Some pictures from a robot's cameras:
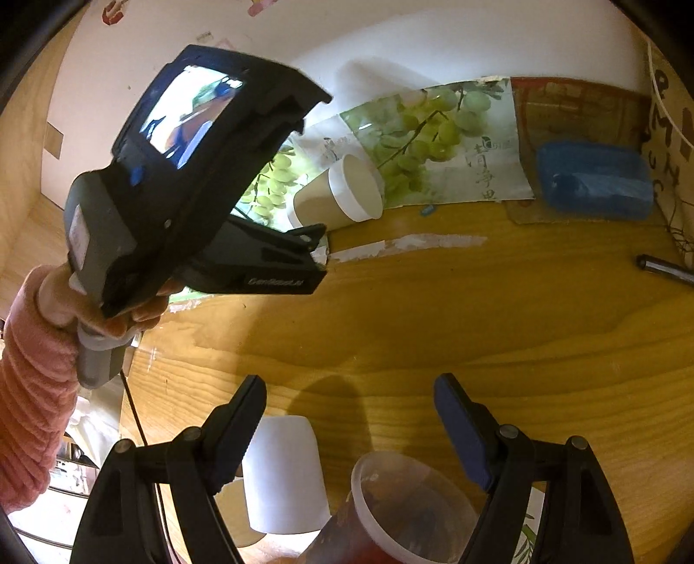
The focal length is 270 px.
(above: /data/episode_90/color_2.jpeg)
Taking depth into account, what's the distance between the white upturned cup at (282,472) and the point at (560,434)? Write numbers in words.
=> one hundred eighty-eight millimetres
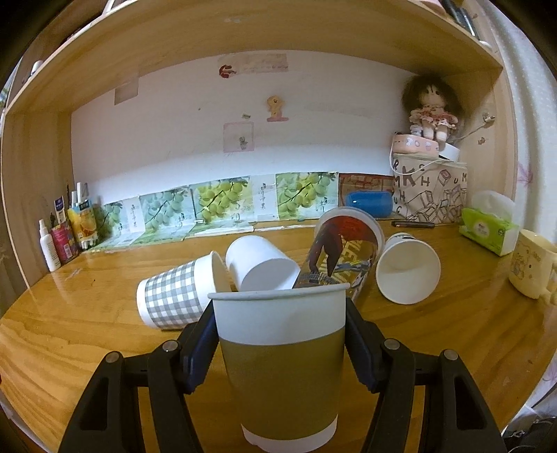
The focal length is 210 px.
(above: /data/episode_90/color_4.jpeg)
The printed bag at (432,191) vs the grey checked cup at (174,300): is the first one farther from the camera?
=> yes
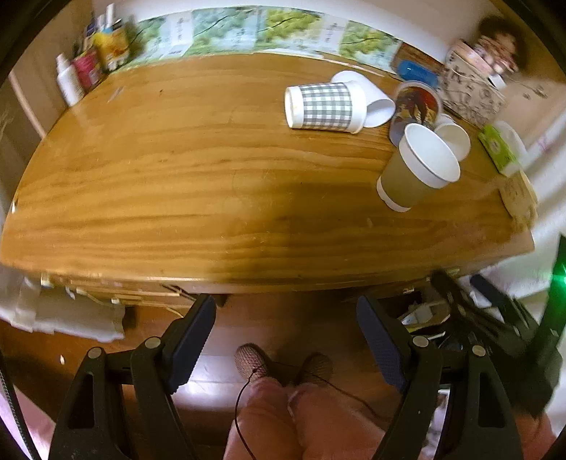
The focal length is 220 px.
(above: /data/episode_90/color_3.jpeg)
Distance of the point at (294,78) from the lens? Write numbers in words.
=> three hundred twenty-three millimetres
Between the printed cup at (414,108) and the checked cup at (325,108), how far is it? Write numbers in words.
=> one hundred forty-four millimetres
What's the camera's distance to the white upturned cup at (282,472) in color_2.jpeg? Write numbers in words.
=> one hundred fifty millimetres
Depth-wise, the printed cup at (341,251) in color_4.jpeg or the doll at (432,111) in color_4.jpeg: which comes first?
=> the printed cup
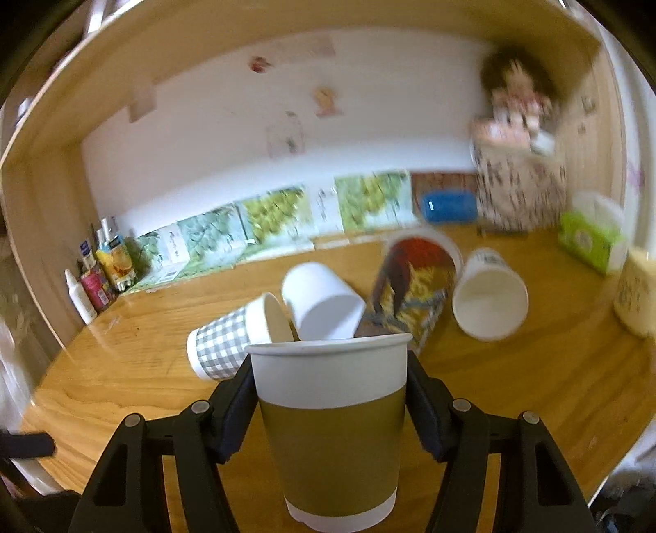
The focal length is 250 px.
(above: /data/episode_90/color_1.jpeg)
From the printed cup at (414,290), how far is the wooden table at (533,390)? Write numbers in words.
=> one hundred thirty-eight millimetres
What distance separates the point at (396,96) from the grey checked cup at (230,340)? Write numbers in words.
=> five hundred five millimetres
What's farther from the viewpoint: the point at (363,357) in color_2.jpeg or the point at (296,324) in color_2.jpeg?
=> the point at (296,324) in color_2.jpeg
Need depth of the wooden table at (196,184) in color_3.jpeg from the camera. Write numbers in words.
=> two hundred seven millimetres
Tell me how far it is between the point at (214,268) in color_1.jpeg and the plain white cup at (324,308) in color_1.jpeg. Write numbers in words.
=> three hundred thirty-six millimetres
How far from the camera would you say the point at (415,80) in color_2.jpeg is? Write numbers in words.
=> one hundred fifty-seven millimetres
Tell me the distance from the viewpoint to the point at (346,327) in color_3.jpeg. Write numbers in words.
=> eight hundred eighty-eight millimetres
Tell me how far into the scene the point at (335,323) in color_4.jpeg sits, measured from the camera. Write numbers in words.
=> eighty-two millimetres
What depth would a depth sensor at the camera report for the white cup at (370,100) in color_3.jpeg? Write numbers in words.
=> two hundred forty-one millimetres
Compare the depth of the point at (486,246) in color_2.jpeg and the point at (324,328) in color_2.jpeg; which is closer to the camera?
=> the point at (486,246) in color_2.jpeg
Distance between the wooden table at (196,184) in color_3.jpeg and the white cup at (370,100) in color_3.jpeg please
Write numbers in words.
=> two hundred thirty-eight millimetres
